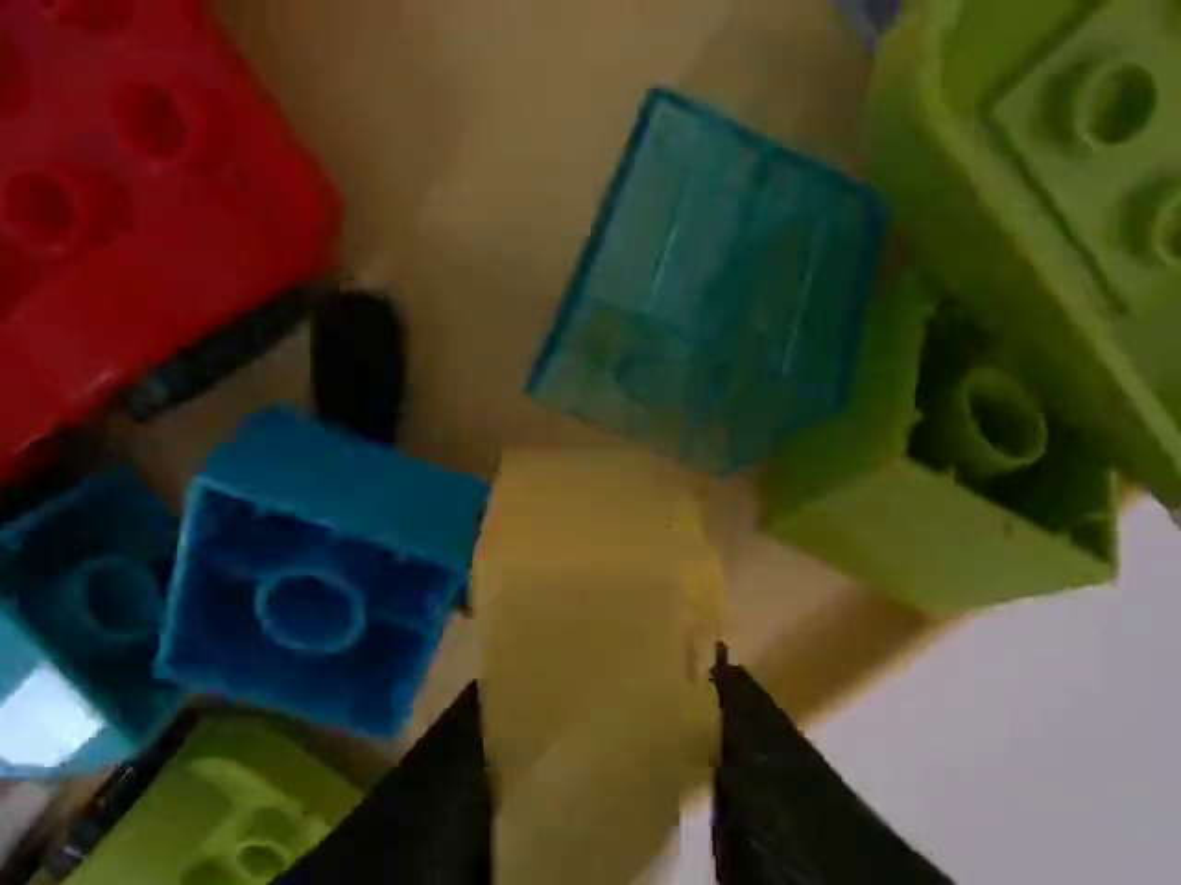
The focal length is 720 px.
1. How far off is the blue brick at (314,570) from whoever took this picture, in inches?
Approx. 3.4 in
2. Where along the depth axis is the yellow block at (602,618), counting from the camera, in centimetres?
Approx. 6.8 cm
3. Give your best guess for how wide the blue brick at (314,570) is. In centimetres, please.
Approx. 3.3 cm
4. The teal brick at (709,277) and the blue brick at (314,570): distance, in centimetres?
Approx. 5.8 cm
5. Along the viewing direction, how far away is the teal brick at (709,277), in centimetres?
Approx. 8.4 cm
